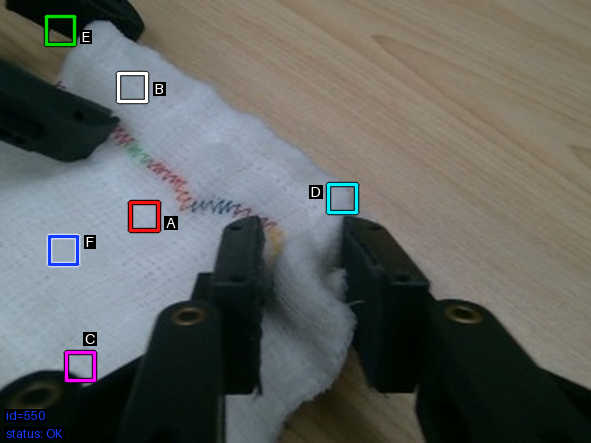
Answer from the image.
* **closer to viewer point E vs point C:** point C
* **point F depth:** 93mm
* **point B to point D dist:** 73mm
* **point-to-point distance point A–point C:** 37mm
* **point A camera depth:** 98mm
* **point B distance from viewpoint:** 118mm
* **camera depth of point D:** 99mm
